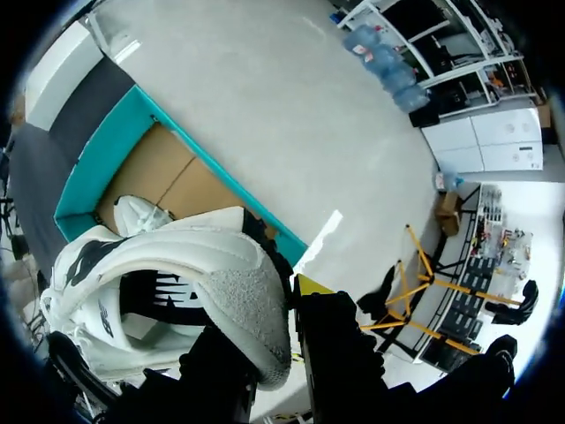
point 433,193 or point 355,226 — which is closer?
point 355,226

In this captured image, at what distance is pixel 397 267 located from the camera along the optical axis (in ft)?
5.630

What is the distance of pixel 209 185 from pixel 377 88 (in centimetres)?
208.8

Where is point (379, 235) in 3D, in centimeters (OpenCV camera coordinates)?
(88.8, 25.2, 157.5)

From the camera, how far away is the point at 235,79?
3.582ft

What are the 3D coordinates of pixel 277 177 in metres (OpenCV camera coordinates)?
(-0.043, -0.202, 1.236)

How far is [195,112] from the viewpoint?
1.029 m

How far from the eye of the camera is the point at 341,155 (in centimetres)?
139.3

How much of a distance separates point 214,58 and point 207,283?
5.242 feet

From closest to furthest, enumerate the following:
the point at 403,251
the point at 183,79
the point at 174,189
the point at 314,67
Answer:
the point at 174,189 < the point at 183,79 < the point at 314,67 < the point at 403,251

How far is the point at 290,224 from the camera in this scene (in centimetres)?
128.2

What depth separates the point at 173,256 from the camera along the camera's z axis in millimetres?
70

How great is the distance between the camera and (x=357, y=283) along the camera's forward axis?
1526mm

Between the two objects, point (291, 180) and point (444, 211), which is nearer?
point (291, 180)

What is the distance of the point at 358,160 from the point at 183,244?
1.593 metres

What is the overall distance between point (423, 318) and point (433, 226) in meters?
1.248

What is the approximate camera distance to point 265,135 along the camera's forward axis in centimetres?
119.4

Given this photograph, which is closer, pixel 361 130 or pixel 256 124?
pixel 256 124

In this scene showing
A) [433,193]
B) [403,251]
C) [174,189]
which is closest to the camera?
[174,189]

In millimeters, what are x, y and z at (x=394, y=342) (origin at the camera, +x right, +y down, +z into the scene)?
(1357, 1649, 1555)

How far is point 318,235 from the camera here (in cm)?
135.8

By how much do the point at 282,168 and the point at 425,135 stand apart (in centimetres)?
207.9

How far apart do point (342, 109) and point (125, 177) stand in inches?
62.17
